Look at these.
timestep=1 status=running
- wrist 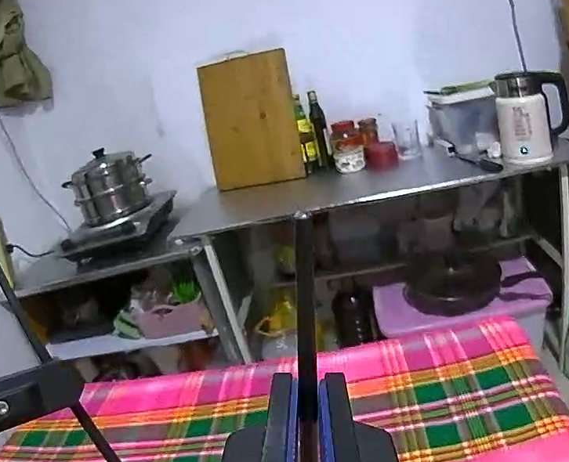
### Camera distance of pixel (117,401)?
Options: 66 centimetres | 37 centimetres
66 centimetres

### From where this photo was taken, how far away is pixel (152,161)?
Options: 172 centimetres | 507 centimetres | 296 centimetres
172 centimetres

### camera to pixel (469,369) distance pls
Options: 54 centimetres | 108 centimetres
54 centimetres

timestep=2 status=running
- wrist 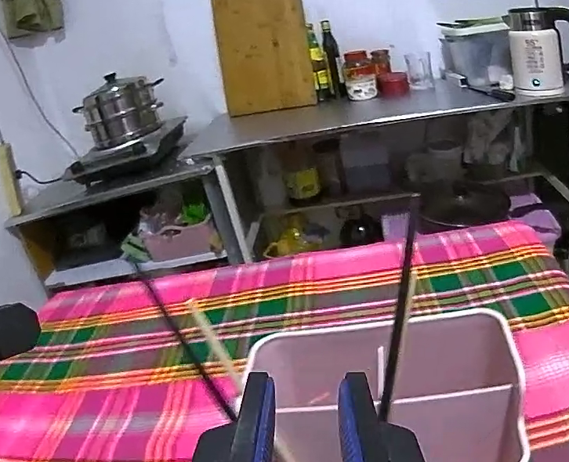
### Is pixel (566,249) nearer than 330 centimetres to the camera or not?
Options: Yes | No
Yes

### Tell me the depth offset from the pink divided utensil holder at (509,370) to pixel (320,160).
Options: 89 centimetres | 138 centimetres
138 centimetres

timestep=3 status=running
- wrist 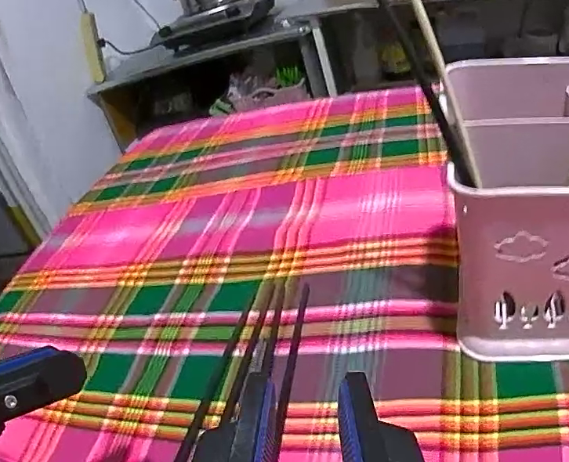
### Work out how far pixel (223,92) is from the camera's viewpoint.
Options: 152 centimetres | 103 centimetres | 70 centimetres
152 centimetres

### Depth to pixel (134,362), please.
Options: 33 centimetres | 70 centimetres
33 centimetres

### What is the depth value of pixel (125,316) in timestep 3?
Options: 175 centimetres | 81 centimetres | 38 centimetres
38 centimetres

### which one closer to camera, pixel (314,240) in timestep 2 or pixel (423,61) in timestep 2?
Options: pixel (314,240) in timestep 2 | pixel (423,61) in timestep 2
pixel (423,61) in timestep 2

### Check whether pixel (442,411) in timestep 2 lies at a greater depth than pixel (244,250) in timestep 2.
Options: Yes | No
No

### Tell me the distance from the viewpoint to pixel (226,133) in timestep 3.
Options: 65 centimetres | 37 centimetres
65 centimetres

